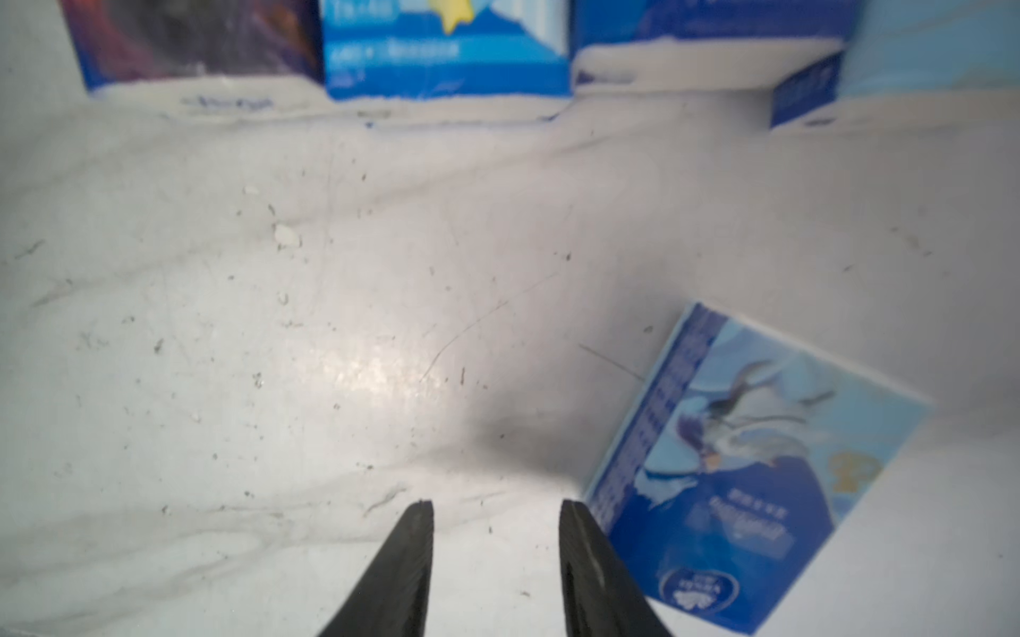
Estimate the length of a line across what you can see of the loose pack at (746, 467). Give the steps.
Physical size: about 7.2 cm
Opposite edges: (671, 608), (810, 351)
Size in pixels = sqrt((810 - 671)^2 + (608 - 351)^2) = 292 px
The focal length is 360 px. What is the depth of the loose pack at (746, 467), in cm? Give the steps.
Distance = focal length * physical size / size in pixels = 360 * 7.2 / 292 = 8.9 cm
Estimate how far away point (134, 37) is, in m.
0.071
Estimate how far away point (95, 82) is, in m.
0.075
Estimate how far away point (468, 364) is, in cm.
11.5
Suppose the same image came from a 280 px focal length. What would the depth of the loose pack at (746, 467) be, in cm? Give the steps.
Distance = focal length * physical size / size in pixels = 280 * 7.2 / 292 = 6.9 cm
